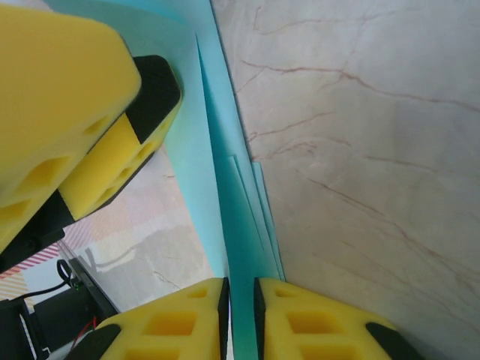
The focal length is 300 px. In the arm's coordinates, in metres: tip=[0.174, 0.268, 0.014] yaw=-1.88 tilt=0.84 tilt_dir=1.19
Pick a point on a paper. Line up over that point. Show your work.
Paper: at (229, 202)
Where the gripper would land: (248, 287)
Gap right in the image ≈ -0.010 m
Gap up in the image ≈ 0.026 m
Image right, in the arm's axes = (cos(yaw), sin(yaw)) = (cos(-1.88), sin(-1.88)) = (-0.304, -0.953)
Image up, in the arm's axes = (-sin(yaw), cos(yaw)) = (0.953, -0.304)
Move = gap right × image right + gap up × image up = -0.010 × (-0.304, -0.953) + 0.026 × (0.953, -0.304) = (0.028, 0.002) m
Goal = tip + move = (0.174, 0.268) + (0.028, 0.002) = (0.202, 0.270) m
Length of the move = √(0.028² + 0.002²) = 0.028 m
Lined up before moving (within 0.02 m)? 0.028 ≥ 0.02, so no
